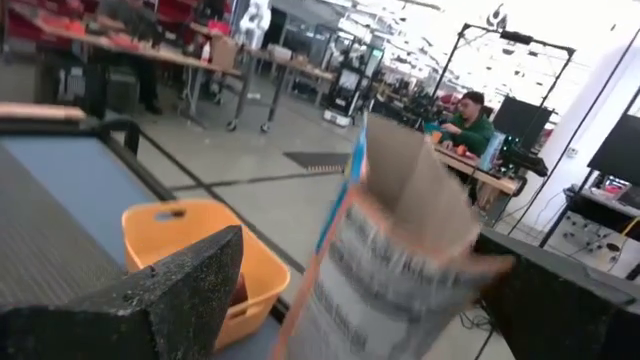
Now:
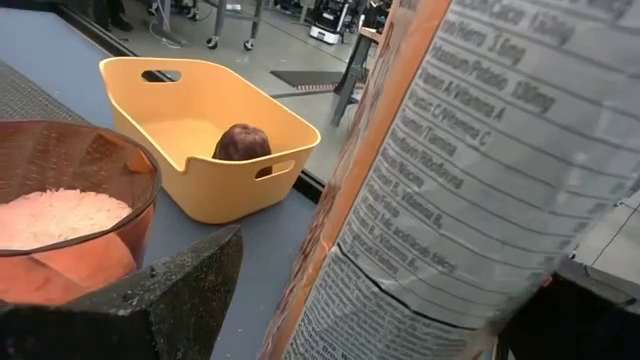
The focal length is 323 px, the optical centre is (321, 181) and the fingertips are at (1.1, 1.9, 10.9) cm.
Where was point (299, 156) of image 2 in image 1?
[269, 298]
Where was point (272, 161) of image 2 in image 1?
[243, 308]
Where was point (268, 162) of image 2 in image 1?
[240, 310]
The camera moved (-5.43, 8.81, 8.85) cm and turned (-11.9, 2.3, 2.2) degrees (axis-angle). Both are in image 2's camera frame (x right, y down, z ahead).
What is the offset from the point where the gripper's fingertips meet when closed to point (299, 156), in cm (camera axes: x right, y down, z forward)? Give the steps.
In image 1: (269, 298)
Lens distortion: small
With the camera's turn undone = (269, 298) rotated by (11.9, -2.3, -2.2) degrees = (262, 229)
Shift in y = 229 - 156 = 73 px
Pixels from centre = 229 - 181 = 48 px
Depth = (focal length * move down - pixels from centre * move ahead) / shift = (323 * 8.81 - 48 * 8.85) / 73 = (2845.63 - 424.8) / 73 = 2420.83 / 73 = 33.2 cm
Right of the camera = (x - centre x) * depth / focal length = (299 - 321) * 33.2 / 323 = -2.3 cm
Down from the camera = (y - centre y) * depth / focal length = (156 - 181) * 33.2 / 323 = -2.6 cm
Offset = (right, down, depth) - fingertips = (-2.3, -2.6, 33.2) - (1.1, 1.9, 10.9) = (-3.4, -4.5, 22.3) cm
Between the fingers? no
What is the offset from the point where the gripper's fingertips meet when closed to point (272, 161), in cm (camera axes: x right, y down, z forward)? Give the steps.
In image 1: (243, 308)
Lens distortion: small
With the camera's turn undone = (243, 308) rotated by (11.9, -2.3, -2.2) degrees = (237, 239)
Shift in y = 239 - 161 = 78 px
Pixels from centre = 239 - 181 = 58 px
Depth = (focal length * move down - pixels from centre * move ahead) / shift = (323 * 8.81 - 58 * 8.85) / 78 = (2845.63 - 513.3) / 78 = 2332.33 / 78 = 29.9 cm
Right of the camera = (x - centre x) * depth / focal length = (272 - 321) * 29.9 / 323 = -4.5 cm
Down from the camera = (y - centre y) * depth / focal length = (161 - 181) * 29.9 / 323 = -1.9 cm
Offset = (right, down, depth) - fingertips = (-4.5, -1.9, 29.9) - (1.1, 1.9, 10.9) = (-5.6, -3.8, 19.0) cm
Between the fingers? no
